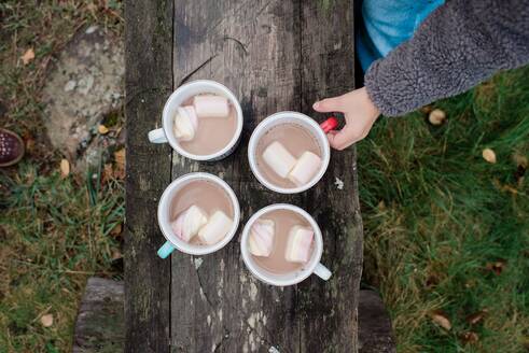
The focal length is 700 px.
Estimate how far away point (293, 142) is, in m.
0.81
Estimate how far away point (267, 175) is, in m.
0.80
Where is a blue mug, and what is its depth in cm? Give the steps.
Location: (168, 220)
Opposite edges: (162, 257), (220, 179)
Span in the image = √((220 − 162)² + (257 − 179)²) = 97 px
Actual span ≈ 10.8 cm
Depth = focal length × actual span / span in the image = 700 × 10.8 / 97 = 77.9 cm
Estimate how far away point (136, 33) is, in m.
0.82
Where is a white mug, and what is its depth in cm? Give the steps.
Location: (179, 101)
Opposite edges: (149, 136), (238, 101)
Span in the image = √((238 − 149)² + (136 − 101)²) = 96 px
Actual span ≈ 10.7 cm
Depth = focal length × actual span / span in the image = 700 × 10.7 / 96 = 78.0 cm
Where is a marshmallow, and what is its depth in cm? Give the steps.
Location: (262, 238)
Opposite edges: (258, 255), (265, 220)
Span in the image = √((265 − 258)² + (255 − 220)²) = 36 px
Actual span ≈ 4.1 cm
Depth = focal length × actual span / span in the image = 700 × 4.1 / 36 = 79.7 cm
